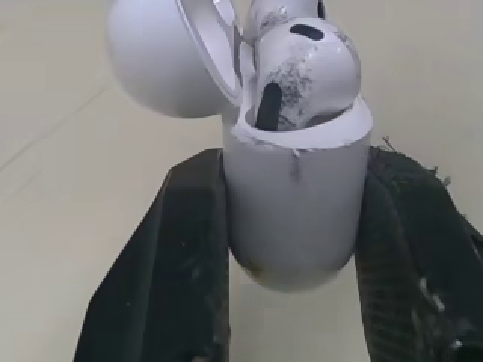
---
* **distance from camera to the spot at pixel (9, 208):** 29.7 centimetres.
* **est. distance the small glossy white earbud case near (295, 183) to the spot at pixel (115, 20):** 3.1 centimetres.
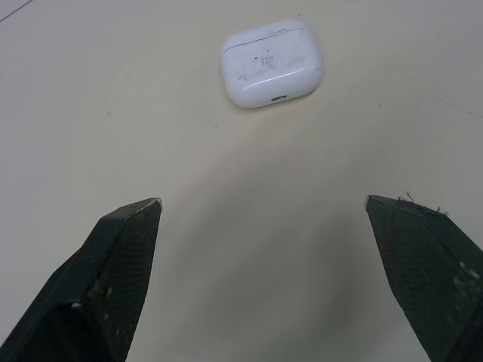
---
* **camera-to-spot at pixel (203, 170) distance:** 14.7 centimetres.
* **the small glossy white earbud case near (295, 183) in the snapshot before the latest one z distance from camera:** 7.3 centimetres.
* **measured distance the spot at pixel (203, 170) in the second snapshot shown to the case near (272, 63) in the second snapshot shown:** 6.2 centimetres.
